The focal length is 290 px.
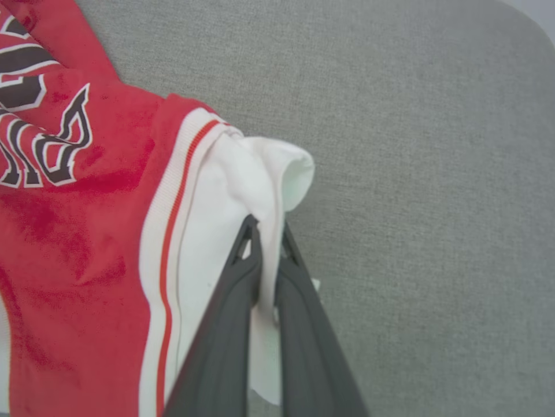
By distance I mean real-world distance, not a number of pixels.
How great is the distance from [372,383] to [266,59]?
22.4 centimetres

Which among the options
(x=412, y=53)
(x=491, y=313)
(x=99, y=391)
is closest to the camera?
(x=99, y=391)

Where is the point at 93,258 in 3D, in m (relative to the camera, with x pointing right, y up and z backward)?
(-0.099, -0.027, -0.146)

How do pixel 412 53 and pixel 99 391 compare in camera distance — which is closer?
pixel 99 391

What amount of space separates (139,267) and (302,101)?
0.497ft

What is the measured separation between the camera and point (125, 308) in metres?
0.144

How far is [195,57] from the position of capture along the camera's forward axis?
0.653 ft

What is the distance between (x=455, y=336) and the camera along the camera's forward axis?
0.574ft

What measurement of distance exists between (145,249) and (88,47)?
154mm

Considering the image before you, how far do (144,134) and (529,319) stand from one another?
0.873ft

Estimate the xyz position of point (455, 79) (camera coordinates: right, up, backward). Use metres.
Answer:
(0.144, 0.105, -0.231)

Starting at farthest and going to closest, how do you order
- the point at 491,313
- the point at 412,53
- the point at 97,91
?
the point at 412,53, the point at 491,313, the point at 97,91

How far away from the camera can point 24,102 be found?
158mm

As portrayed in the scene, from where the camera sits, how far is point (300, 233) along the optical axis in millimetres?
177

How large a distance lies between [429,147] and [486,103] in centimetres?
7.4

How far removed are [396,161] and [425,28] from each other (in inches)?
5.54

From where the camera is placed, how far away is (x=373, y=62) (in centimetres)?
22.2

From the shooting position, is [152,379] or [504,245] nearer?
[152,379]

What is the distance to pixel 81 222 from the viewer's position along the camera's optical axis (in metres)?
0.149

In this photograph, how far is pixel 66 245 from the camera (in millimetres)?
146

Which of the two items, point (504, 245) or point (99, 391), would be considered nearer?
point (99, 391)

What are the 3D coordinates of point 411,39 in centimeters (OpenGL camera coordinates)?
(11.4, 14.3, -23.9)

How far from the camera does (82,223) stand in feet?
0.490
